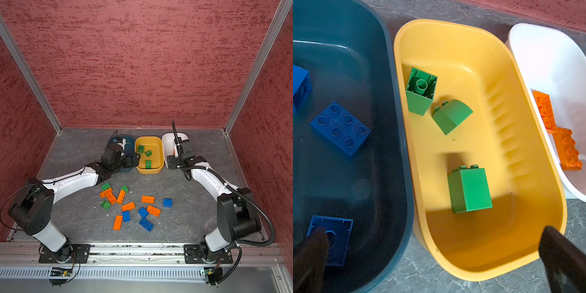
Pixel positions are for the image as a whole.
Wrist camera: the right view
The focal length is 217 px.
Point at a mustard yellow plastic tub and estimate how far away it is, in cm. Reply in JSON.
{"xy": [448, 24], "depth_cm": 26.2}
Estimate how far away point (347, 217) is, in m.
0.199
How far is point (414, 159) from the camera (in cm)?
18.0
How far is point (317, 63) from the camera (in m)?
0.245
